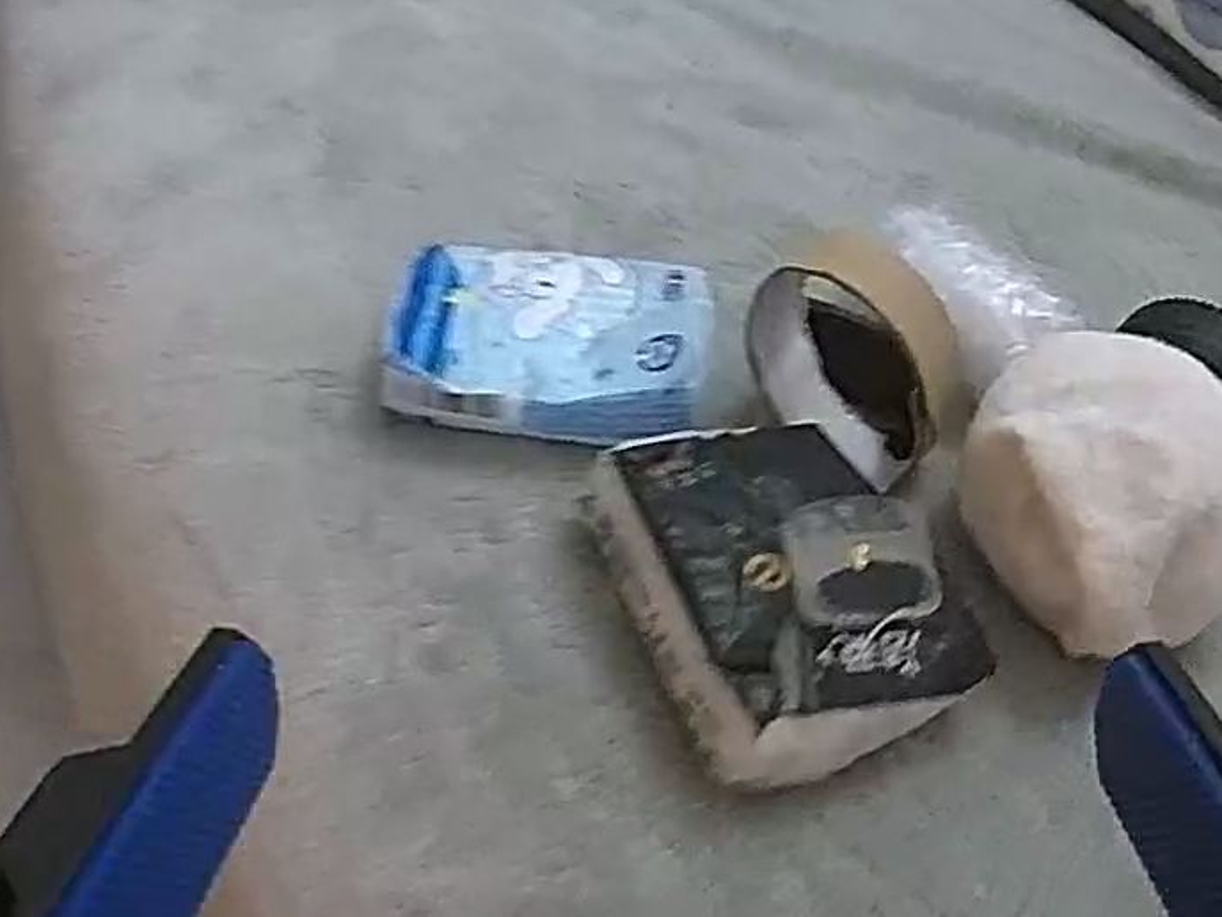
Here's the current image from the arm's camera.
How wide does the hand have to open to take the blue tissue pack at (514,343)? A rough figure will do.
73 mm
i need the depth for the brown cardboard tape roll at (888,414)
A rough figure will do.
246 mm
